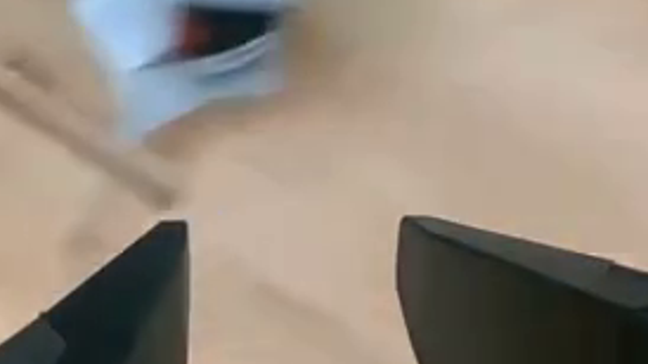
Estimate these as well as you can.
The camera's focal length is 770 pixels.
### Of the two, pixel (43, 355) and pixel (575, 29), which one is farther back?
pixel (575, 29)

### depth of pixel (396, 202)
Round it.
27 centimeters

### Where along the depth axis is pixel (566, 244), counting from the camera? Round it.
26 centimeters

